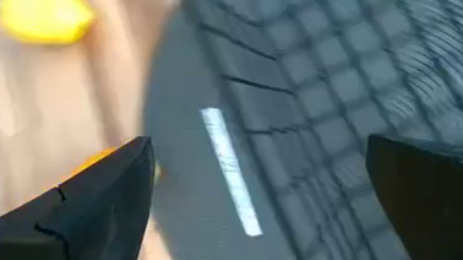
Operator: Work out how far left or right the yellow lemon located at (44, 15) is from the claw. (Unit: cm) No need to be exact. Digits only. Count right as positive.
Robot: -15
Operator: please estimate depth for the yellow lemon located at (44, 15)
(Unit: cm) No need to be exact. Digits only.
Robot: 31
